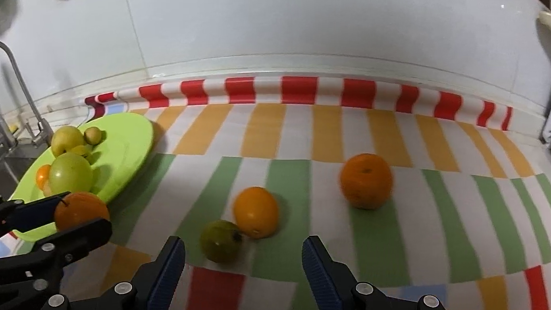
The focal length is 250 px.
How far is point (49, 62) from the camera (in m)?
0.347
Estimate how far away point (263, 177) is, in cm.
21.0
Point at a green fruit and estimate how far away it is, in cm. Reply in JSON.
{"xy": [220, 240], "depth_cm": 14.4}
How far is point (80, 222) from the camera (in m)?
0.127
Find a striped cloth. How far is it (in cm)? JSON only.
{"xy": [378, 250], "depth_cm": 14.3}
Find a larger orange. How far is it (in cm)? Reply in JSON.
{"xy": [366, 181], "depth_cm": 15.2}
